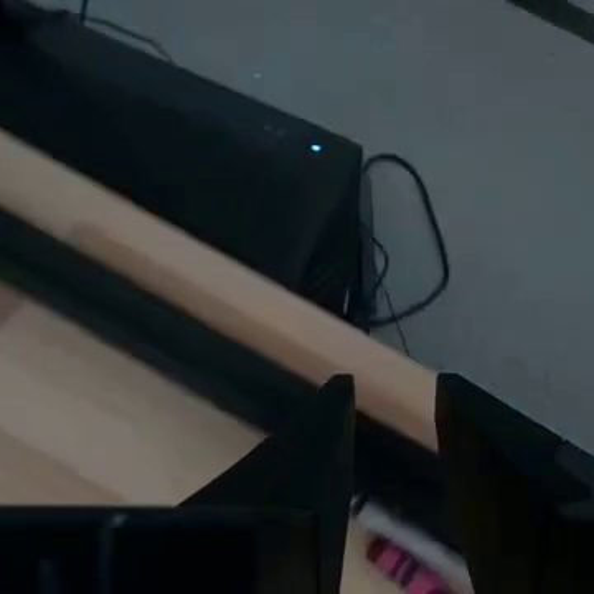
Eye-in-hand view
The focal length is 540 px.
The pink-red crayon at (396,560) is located 7.7 cm from the end effector's fingertips.
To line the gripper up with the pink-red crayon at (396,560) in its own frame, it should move 0.4 cm to the right and 7.2 cm down.
